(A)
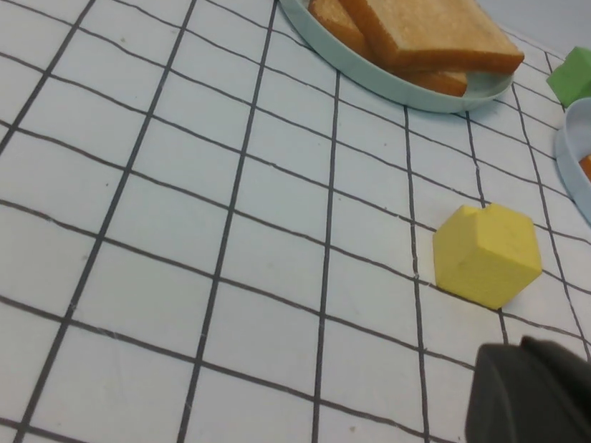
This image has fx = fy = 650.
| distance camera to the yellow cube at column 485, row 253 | 29.3 cm |
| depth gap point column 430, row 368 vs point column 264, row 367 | 3.7 cm |
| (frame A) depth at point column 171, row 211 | 26.6 cm |
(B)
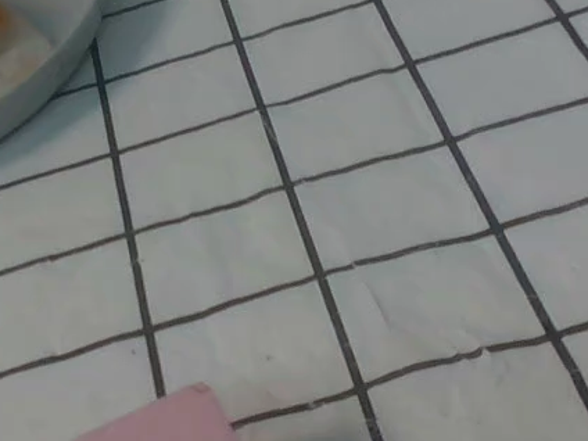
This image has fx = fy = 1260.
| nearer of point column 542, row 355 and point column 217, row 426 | Point column 217, row 426 |
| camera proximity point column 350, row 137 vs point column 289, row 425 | Point column 289, row 425 |
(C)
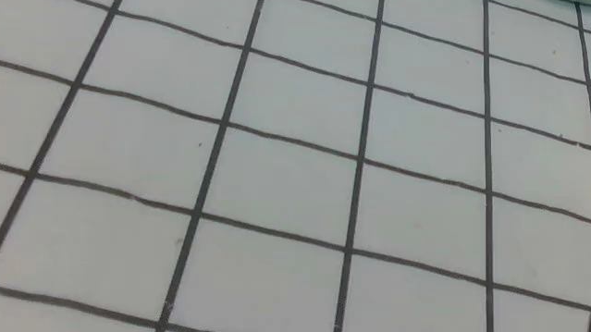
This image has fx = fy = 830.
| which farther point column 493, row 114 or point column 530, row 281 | Point column 493, row 114 |
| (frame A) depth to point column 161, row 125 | 29.8 cm |
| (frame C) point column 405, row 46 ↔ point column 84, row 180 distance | 14.2 cm |
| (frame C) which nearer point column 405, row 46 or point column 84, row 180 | Point column 84, row 180 |
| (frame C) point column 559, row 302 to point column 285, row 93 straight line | 11.9 cm |
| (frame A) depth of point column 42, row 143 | 25.9 cm |
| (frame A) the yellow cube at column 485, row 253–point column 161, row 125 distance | 15.8 cm |
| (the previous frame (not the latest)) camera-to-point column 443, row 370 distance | 30.1 cm |
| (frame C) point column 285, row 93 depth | 29.9 cm |
